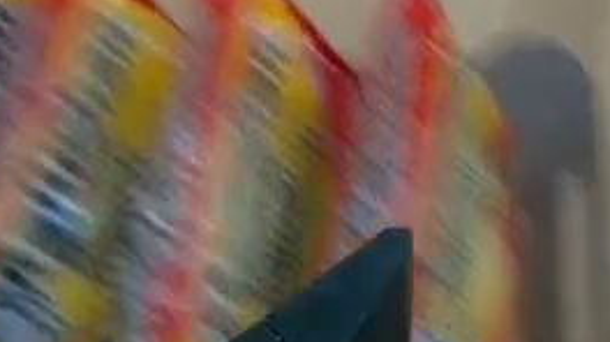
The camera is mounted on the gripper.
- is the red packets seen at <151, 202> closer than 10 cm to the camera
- No.
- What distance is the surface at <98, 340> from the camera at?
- 17.8 cm.
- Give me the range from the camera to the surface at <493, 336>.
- 20.6 cm.
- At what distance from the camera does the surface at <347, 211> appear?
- 20.3 cm.
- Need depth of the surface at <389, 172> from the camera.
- 20.0 cm.
